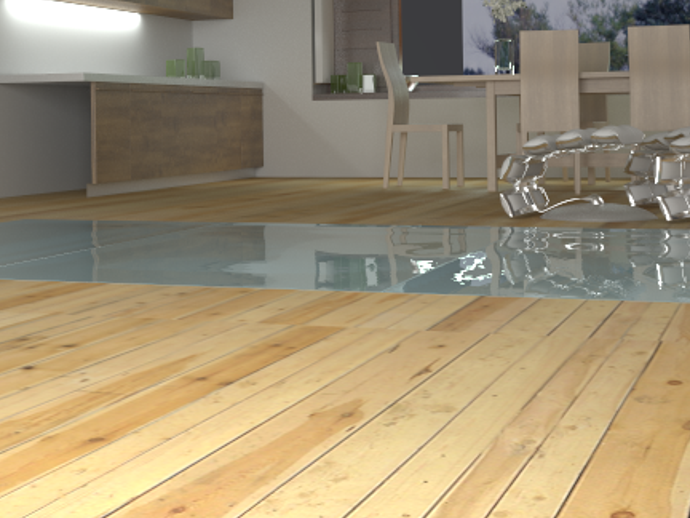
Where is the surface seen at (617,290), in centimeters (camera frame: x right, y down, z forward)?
(76, 8, 407)

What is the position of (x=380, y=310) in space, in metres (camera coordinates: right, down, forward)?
(0.09, 0.13, 3.66)

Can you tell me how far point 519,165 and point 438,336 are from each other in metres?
3.68

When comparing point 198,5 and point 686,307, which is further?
point 198,5

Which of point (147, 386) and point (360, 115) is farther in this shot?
point (360, 115)

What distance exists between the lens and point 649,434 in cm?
227

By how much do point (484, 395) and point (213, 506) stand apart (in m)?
0.84

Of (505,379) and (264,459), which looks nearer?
(264,459)

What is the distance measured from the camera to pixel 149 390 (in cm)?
261

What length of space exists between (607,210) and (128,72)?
520cm

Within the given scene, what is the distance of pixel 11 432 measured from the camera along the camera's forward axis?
2262 mm

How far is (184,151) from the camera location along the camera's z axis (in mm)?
10364

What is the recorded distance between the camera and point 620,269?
15.1 feet

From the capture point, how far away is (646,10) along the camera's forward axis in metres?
11.3

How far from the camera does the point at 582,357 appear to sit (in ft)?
9.74

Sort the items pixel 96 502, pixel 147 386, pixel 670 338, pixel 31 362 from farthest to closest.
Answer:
1. pixel 670 338
2. pixel 31 362
3. pixel 147 386
4. pixel 96 502

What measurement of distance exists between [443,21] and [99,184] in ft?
12.7

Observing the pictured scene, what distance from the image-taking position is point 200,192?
9.52m

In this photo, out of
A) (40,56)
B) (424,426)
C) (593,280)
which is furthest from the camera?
(40,56)

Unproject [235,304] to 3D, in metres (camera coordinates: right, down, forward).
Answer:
(-0.29, 0.12, 3.80)

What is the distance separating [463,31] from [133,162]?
3532 mm

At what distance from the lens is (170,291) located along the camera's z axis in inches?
161

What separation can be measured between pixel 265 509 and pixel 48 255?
3.52 m
